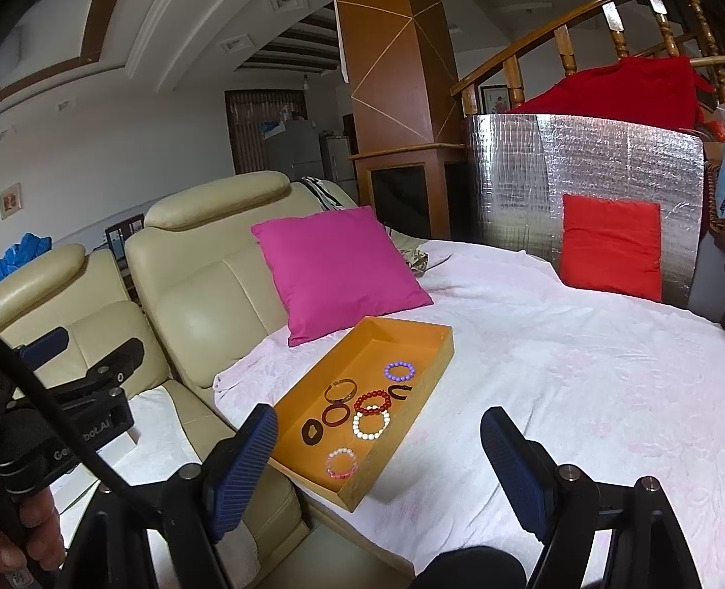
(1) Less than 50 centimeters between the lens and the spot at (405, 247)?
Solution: No
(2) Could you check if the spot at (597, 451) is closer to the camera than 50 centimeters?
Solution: Yes
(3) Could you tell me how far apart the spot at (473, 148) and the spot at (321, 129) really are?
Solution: 479.5 centimeters
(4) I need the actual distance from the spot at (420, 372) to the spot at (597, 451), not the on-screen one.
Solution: 34.1 centimeters
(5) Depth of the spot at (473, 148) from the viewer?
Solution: 116.3 centimeters
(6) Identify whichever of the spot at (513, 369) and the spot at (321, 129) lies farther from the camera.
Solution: The spot at (321, 129)
